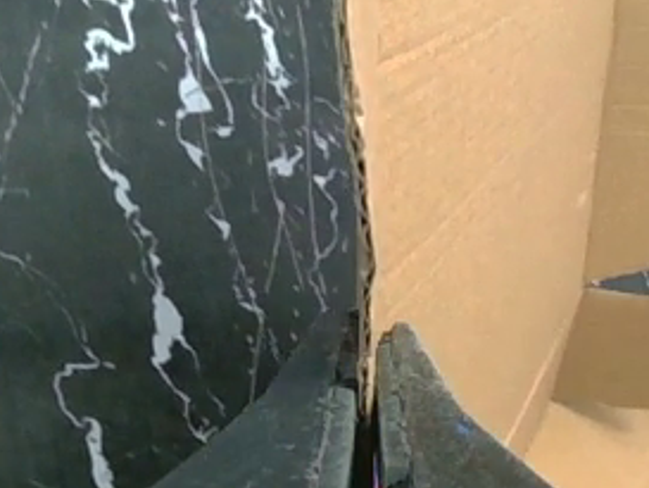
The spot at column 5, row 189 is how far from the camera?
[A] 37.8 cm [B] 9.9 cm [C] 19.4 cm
A
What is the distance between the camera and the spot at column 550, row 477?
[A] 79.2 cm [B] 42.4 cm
B
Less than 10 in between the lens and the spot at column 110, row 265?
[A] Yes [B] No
B
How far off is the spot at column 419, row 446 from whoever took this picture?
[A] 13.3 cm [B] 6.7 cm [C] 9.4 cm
C
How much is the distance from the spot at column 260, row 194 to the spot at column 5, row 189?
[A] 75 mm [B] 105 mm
B
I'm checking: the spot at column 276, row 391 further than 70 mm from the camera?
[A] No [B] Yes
B
